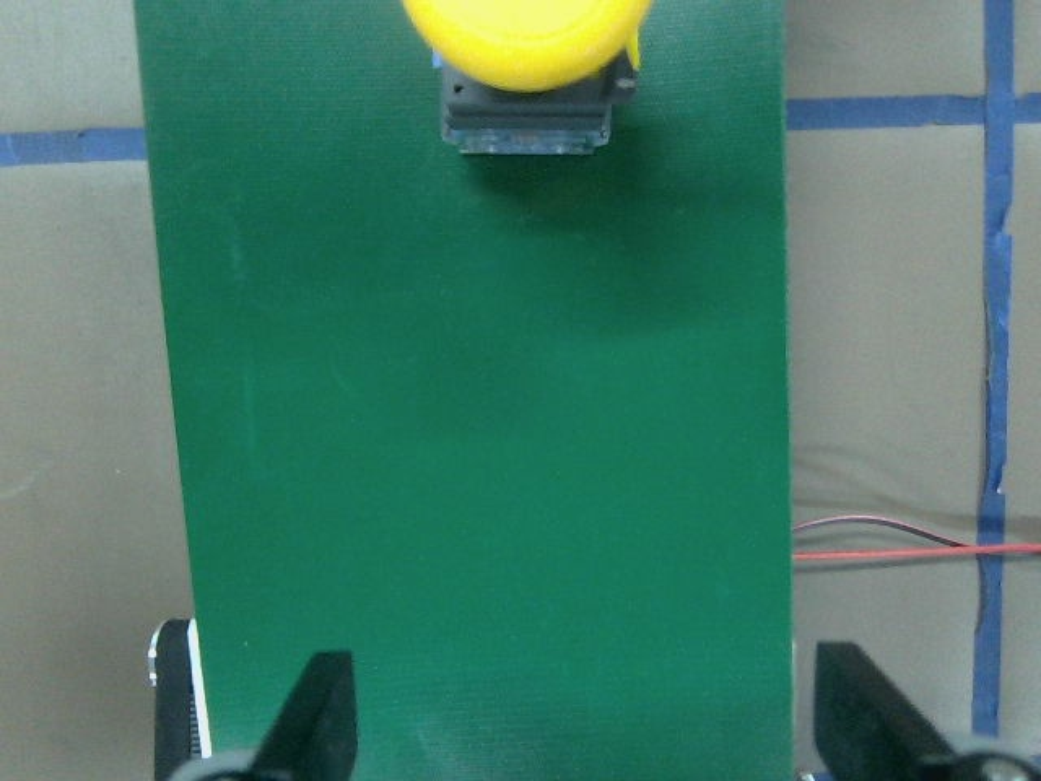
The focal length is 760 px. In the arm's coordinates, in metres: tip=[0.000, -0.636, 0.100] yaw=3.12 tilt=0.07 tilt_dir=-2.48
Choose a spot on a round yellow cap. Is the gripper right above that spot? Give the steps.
Round yellow cap: pixel (511, 44)
Spot straight below the gripper: (565, 614)
Offset right in the picture ≈ -0.013 m
Offset up in the picture ≈ 0.114 m
Picture right, in the arm's axes = (cos(yaw), sin(yaw)) = (cos(3.12), sin(3.12)) = (-1.000, 0.022)
Picture up, in the arm's axes = (-sin(yaw), cos(yaw)) = (-0.022, -1.000)
Move = offset right · picture right + offset up · picture up = -0.013 · (-1.000, 0.022) + 0.114 · (-0.022, -1.000) = (0.010, -0.114) m
Target = tip + move = (0.000, -0.636) + (0.010, -0.114) = (0.010, -0.750) m
Length of the move = √(0.010² + (-0.114)²) = 0.114 m
Lined up (within 0.02 m)? 0.114 ≥ 0.02, so no
